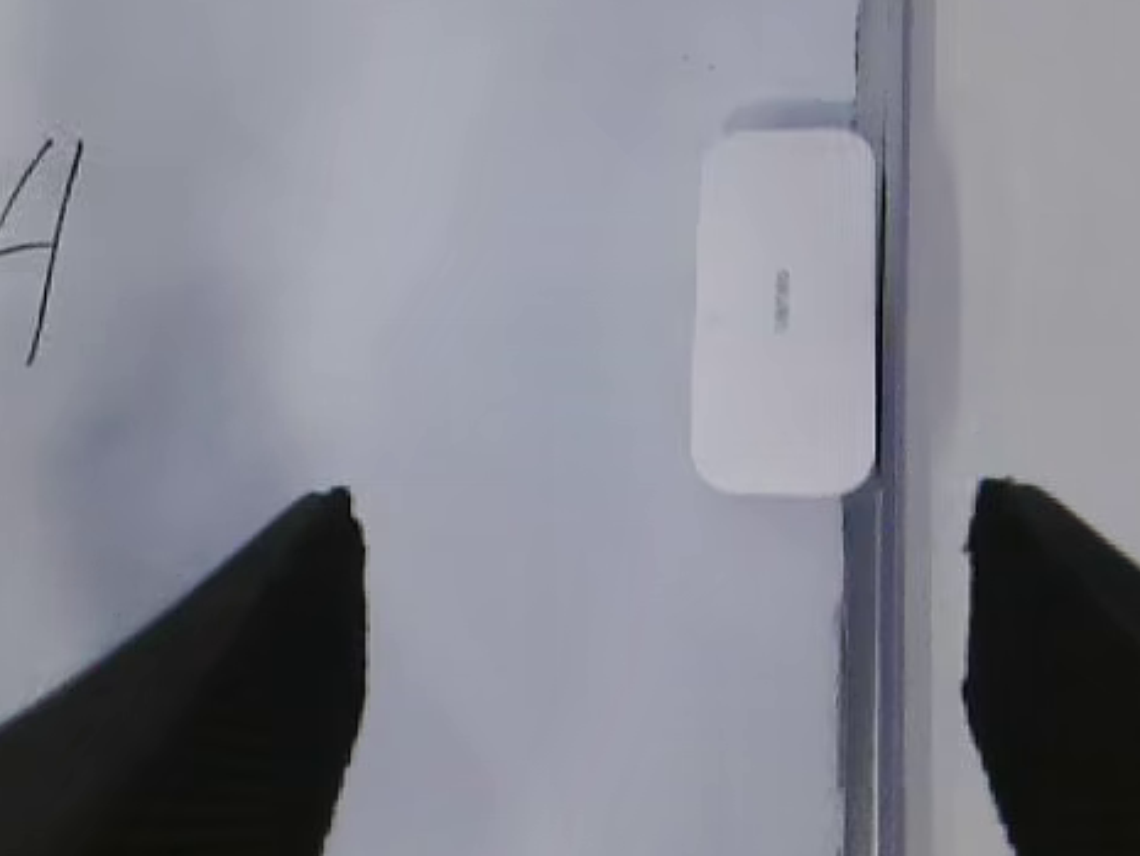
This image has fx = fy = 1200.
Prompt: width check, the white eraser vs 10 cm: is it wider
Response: No

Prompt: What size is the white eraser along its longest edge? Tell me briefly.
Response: Probably 12.9 cm.

